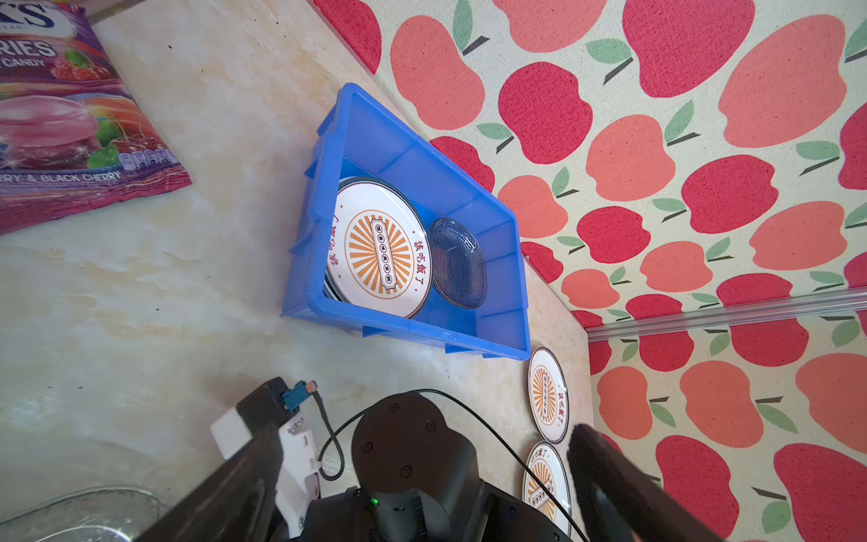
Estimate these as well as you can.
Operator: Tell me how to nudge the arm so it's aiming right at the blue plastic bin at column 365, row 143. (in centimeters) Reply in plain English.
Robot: 7.5 cm to the left and 4.2 cm up in the gripper's frame.
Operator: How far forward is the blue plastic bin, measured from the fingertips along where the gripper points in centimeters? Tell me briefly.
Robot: Close to 36.4 cm.
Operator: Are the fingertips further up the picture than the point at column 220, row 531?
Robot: Yes.
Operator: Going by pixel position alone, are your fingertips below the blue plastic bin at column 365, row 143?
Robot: Yes.
